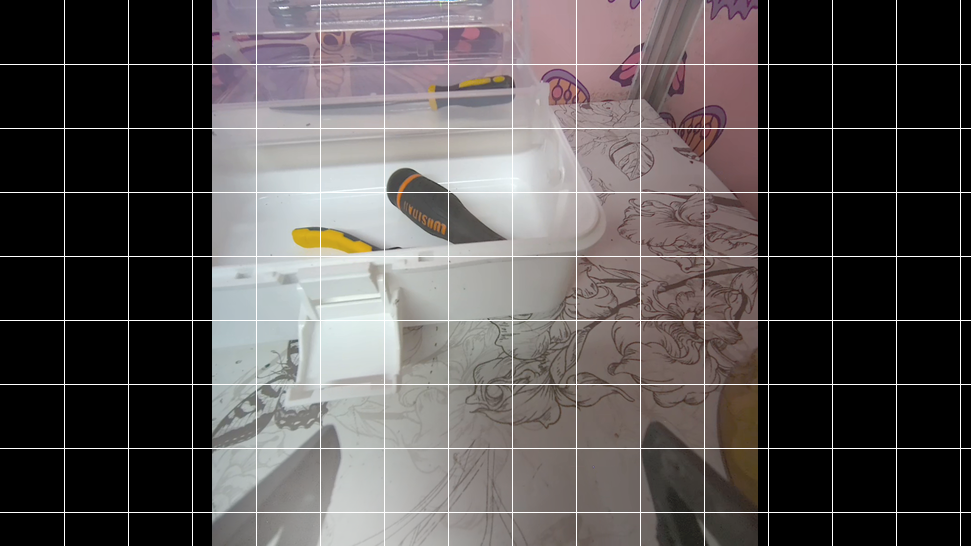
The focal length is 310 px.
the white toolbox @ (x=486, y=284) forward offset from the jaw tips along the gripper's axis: 0.081m
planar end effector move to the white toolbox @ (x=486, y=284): 0.003m to the left and 0.007m up
